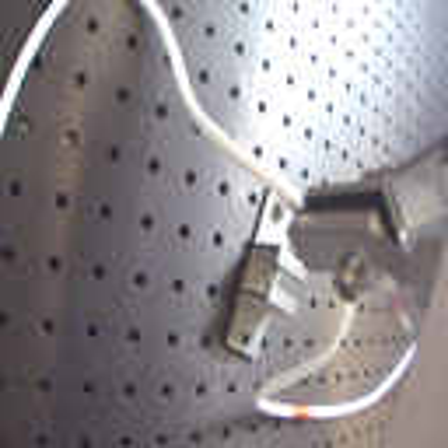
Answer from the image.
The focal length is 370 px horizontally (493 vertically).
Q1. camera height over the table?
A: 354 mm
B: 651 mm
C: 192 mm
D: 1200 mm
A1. C

